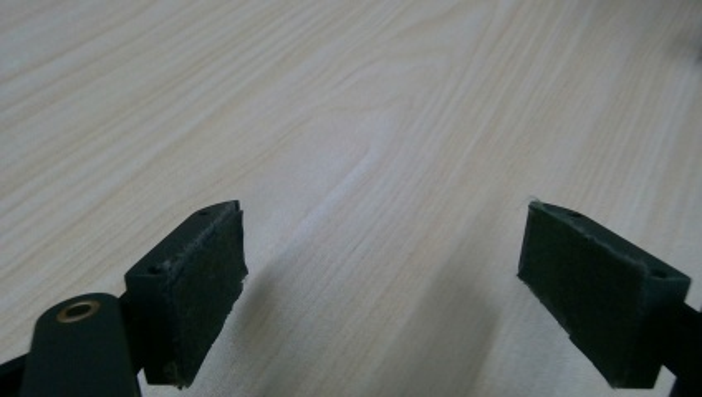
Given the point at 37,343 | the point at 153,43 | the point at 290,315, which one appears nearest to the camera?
the point at 37,343

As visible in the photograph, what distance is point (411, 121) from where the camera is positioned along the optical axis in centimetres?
14.5

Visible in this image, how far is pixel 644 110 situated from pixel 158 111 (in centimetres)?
20.3

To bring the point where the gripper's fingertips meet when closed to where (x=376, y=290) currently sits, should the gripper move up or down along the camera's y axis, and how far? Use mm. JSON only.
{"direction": "down", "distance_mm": 21}

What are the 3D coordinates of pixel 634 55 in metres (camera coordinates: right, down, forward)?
(0.134, -0.068, 0.168)

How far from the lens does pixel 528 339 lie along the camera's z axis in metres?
0.10

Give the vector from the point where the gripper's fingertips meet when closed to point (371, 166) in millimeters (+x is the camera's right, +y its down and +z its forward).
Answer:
(-2, -20, 20)

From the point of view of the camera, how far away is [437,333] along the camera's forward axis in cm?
10.6

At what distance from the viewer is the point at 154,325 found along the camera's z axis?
0.209 ft

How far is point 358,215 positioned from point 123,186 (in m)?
0.08

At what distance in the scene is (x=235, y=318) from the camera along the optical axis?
0.11 meters

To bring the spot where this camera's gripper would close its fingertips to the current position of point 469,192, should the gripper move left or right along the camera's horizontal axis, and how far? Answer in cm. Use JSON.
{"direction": "right", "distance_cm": 3.3}

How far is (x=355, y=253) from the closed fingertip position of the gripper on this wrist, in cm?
1.4

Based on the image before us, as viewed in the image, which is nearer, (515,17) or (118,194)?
(118,194)

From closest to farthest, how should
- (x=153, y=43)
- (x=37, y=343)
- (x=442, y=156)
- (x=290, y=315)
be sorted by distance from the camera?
(x=37, y=343) → (x=290, y=315) → (x=442, y=156) → (x=153, y=43)

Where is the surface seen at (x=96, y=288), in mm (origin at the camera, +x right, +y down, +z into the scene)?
(-78, 27, 109)

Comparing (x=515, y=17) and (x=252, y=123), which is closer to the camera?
(x=252, y=123)

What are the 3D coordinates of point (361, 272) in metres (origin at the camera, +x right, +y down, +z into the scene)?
(0.003, 0.023, 0.114)

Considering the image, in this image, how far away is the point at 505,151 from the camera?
13.9cm

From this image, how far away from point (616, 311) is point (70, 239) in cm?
15.0

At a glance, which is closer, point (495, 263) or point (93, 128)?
point (495, 263)

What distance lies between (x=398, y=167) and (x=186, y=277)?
0.283ft

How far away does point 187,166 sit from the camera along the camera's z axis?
0.13 m

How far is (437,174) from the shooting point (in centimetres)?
13.3

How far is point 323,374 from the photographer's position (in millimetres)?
99

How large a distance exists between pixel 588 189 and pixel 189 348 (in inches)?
5.43

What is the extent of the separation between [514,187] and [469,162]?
0.02 m
